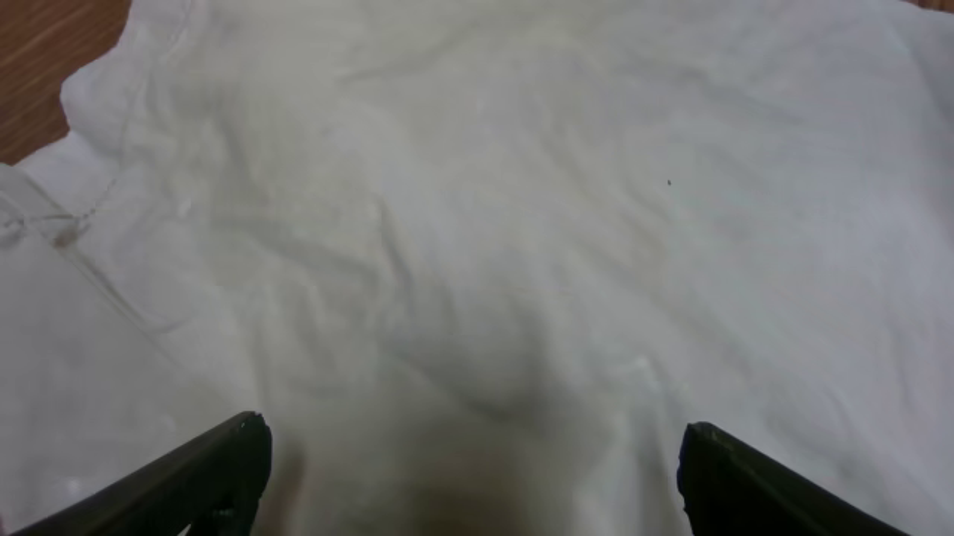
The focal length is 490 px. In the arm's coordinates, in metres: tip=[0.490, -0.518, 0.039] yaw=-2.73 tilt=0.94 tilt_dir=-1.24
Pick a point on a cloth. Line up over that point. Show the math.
Cloth: at (501, 233)
Going straight down, the gripper lands at: (458, 460)
Error right in the picture ≈ 0.012 m
Error up in the picture ≈ 0.070 m
Picture right, in the arm's axes = (cos(yaw), sin(yaw)) = (cos(-2.73), sin(-2.73)) = (-0.916, -0.400)
Picture up, in the arm's axes = (-sin(yaw), cos(yaw)) = (0.400, -0.916)
Move = error right × picture right + error up × picture up = 0.012 × (-0.916, -0.400) + 0.070 × (0.400, -0.916) = (0.017, -0.069) m
Target = tip + move = (0.490, -0.518) + (0.017, -0.069) = (0.507, -0.587) m
Length of the move = √(0.017² + (-0.069)²) = 0.071 m
Lined up to begin with (within 0.02 m)? 0.071 ≥ 0.02, so no
